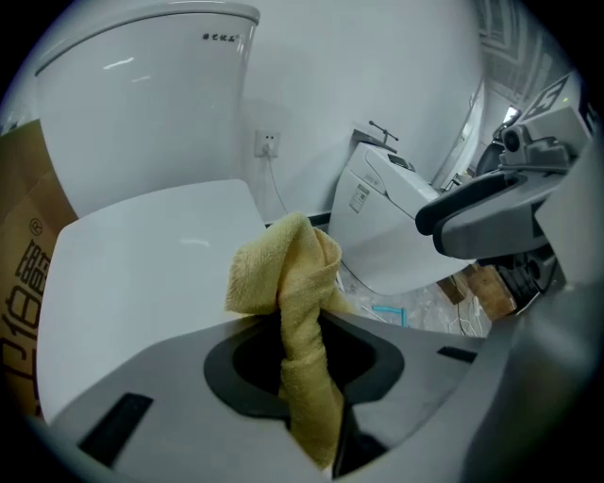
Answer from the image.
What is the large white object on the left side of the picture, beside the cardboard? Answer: A white toilet
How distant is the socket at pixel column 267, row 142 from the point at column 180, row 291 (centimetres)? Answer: 48.2 cm
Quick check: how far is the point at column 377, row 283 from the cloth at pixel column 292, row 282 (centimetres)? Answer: 68.6 cm
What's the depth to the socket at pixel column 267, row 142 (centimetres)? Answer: 41.0 cm
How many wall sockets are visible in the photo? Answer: There is one wall socket visible.
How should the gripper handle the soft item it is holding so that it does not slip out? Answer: Keep the jaws firmly closed on the bunched fabric while moving it slowly.
